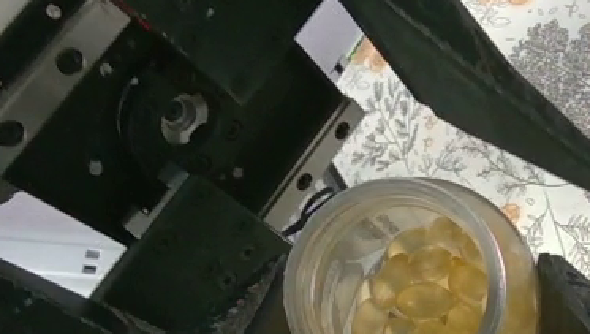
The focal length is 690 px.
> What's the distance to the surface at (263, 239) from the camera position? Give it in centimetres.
19.5 centimetres
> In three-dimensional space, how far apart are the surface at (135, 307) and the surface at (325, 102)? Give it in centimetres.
8.1 centimetres
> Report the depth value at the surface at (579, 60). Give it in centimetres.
45.1 centimetres
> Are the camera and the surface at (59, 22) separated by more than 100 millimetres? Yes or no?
Yes
